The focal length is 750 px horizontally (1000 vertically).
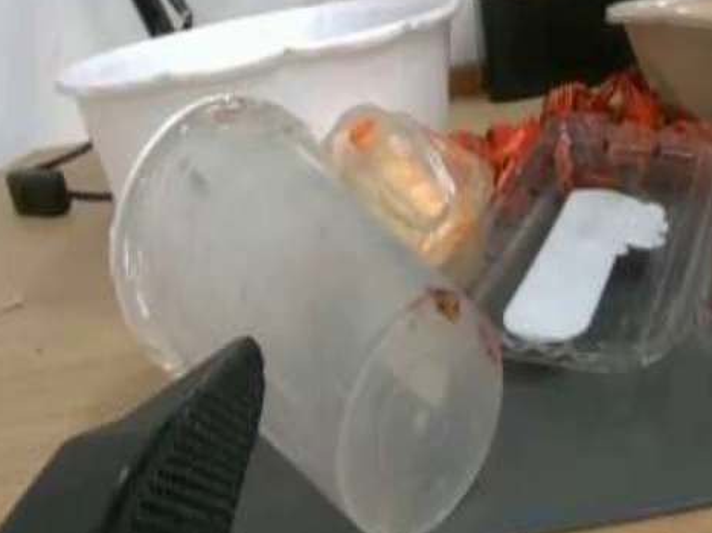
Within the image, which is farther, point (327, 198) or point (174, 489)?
point (327, 198)

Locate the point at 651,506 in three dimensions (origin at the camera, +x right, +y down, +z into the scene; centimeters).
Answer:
(8.4, 5.2, 20.0)

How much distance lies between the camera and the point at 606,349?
23.3 centimetres

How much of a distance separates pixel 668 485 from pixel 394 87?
21.8 cm

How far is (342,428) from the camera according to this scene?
0.193m

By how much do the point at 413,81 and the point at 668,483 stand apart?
0.225 meters

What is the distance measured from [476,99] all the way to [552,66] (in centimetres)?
8.6

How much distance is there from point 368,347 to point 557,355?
3.03 inches

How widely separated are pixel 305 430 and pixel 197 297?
0.062 m

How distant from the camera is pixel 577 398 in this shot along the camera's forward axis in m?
0.252

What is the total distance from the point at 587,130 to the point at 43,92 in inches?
24.73

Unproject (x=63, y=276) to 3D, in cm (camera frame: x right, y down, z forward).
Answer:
(-17.2, 0.5, 48.9)

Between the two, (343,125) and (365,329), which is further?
(343,125)

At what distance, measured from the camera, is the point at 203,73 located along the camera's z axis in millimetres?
352

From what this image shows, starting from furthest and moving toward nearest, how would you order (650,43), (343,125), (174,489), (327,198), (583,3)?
1. (583,3)
2. (650,43)
3. (343,125)
4. (327,198)
5. (174,489)

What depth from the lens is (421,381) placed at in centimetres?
20.1

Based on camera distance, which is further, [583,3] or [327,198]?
[583,3]

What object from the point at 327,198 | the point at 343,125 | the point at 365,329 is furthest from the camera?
the point at 343,125

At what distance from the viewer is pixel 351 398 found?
0.192m

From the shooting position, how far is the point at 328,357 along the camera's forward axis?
200 millimetres

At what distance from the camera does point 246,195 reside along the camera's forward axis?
0.248 meters

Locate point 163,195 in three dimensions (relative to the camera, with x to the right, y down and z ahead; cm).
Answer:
(-6.3, -1.8, 27.0)

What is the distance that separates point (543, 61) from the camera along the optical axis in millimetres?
664
